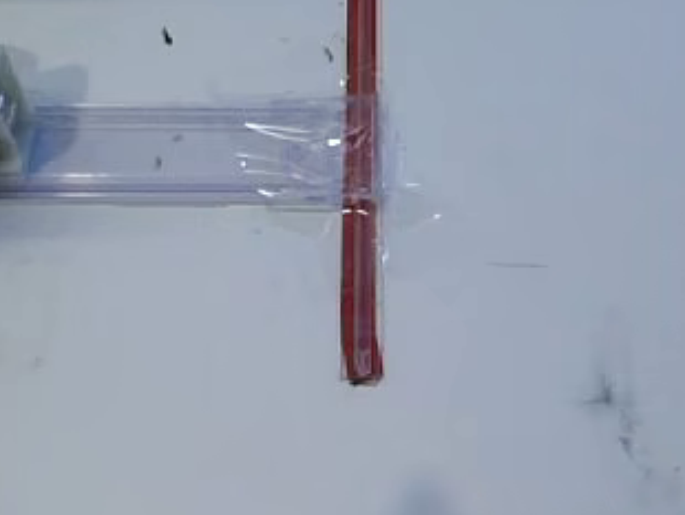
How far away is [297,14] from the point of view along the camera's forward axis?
378 millimetres

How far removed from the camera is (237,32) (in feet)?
1.229

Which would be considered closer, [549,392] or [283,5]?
[549,392]

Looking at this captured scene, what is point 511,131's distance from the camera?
0.352 metres

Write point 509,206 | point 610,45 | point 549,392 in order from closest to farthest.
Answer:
point 549,392 < point 509,206 < point 610,45

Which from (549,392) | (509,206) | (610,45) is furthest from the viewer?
(610,45)

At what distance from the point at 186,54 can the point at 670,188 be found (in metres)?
0.168

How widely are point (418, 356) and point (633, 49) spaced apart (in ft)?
0.452

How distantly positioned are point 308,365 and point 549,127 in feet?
0.373

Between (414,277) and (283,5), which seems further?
(283,5)

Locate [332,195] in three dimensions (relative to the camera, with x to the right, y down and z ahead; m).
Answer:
(-0.003, -0.020, 0.341)

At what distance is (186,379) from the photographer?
0.313 m

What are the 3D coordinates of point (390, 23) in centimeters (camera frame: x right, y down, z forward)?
(1.7, -8.3, 37.5)

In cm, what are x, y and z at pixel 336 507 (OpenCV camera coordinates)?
(-0.1, 6.5, 29.5)

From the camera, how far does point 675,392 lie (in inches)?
12.13

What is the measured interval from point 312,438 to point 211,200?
0.084 meters

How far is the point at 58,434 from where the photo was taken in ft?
1.004

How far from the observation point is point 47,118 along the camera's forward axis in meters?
0.357

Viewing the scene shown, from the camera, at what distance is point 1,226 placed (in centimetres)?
33.8

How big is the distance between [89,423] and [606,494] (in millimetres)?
141

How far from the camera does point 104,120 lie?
0.357 metres

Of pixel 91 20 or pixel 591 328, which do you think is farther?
pixel 91 20

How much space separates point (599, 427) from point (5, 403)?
165 mm
